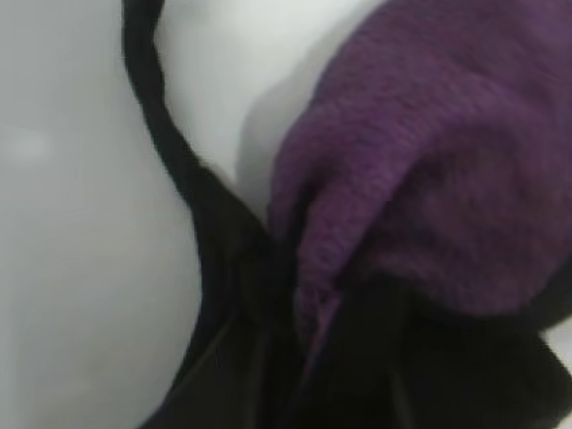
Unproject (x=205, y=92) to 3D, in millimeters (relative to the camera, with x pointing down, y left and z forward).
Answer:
(-24, 16, 137)

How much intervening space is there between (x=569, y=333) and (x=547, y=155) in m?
0.034

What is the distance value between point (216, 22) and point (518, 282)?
7.6 centimetres

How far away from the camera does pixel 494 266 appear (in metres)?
0.123

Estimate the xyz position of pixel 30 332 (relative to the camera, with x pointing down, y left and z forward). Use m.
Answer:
(0.024, 0.052, 0.146)

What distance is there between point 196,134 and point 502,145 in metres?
0.058

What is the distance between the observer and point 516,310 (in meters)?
0.123

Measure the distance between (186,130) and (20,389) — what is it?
63 millimetres

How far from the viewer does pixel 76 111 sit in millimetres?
141

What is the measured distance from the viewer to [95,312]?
143 millimetres

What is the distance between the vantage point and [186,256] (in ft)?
0.457

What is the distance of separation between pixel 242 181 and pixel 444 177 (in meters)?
0.040

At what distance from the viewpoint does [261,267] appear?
4.76 inches

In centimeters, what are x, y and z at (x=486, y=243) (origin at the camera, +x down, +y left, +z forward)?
(0.5, -3.5, 12.2)

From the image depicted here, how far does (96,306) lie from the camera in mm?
143

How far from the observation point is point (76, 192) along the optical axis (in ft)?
0.467

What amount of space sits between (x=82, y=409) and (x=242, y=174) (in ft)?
0.188

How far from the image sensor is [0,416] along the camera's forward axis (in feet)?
0.484
